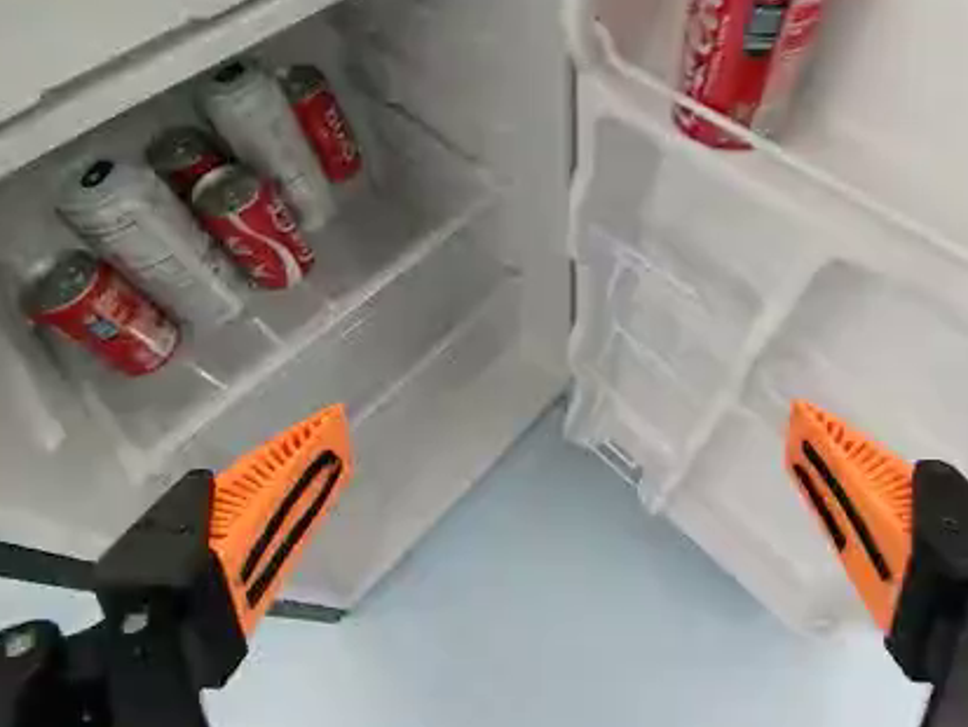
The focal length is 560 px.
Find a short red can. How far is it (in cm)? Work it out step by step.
Pixel: (80, 296)
Opposite edges: (86, 345), (126, 279)
Span in pixels = √((126 - 86)² + (345 - 279)²) = 77 px
True span ≈ 5.5 cm
Depth = focal length × true span / span in pixels = 560 × 5.5 / 77 = 40.0 cm
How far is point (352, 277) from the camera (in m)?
0.52
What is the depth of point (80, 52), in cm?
25.3
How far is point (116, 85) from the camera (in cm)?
27.8
